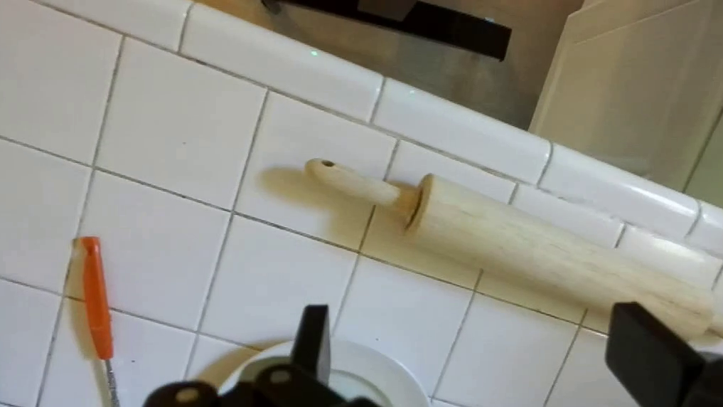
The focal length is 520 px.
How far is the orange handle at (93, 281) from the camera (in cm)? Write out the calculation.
Actual span ≈ 10.5 cm
Edge pixels: (87, 237), (104, 359)
Span in pixels = √((104 − 87)² + (359 − 237)²) = 123 px
Depth = focal length × actual span ÷ span in pixels = 520 × 10.5 ÷ 123 = 44.4 cm
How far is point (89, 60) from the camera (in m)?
0.403
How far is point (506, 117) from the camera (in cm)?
134.7
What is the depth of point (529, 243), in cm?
41.4
